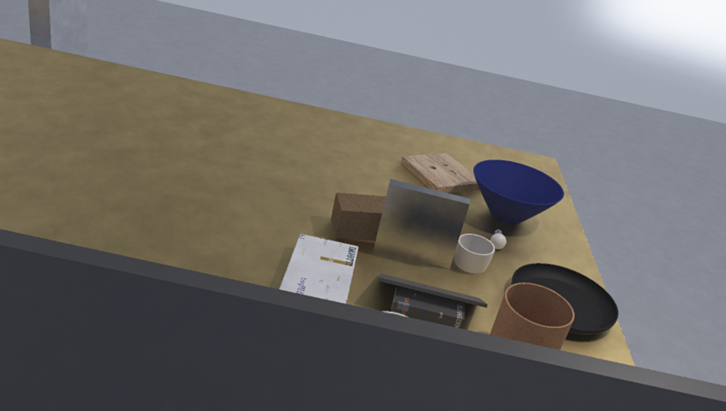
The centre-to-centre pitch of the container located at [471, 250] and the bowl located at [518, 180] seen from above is 22.3 cm.
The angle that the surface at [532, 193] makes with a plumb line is 37°.
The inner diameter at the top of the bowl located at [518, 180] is 17.3 cm.
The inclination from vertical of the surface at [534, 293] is 0°.
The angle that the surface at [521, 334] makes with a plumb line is 0°.
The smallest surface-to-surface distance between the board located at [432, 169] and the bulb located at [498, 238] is 16.8 cm.
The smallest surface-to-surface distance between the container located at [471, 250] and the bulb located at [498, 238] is 4.4 cm.
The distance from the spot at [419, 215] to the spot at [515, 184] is 35.9 cm.
